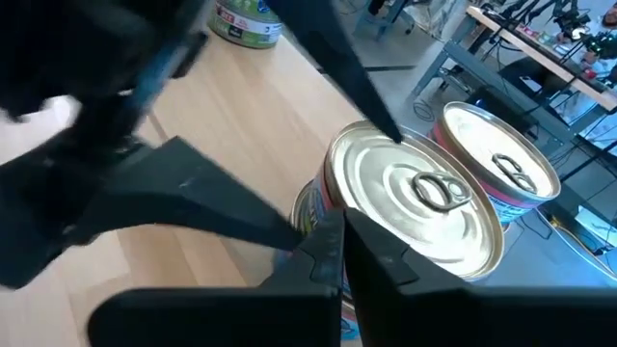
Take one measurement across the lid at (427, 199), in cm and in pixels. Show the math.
Real size ≈ 8.8 cm
Endpoints: (337, 139), (502, 248)
Size in the image = √((502 - 337)² + (248 - 139)²) = 198 px
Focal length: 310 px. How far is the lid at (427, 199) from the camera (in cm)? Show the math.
Distance from the camera = focal length · real size / size in the image = 310 · 8.8 / 198 = 13.8 cm
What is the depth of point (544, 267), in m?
1.86
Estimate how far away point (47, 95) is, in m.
0.10
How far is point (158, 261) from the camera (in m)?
0.30
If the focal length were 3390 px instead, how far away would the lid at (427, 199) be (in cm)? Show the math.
Distance from the camera = focal length · real size / size in the image = 3390 · 8.8 / 198 = 150.7 cm
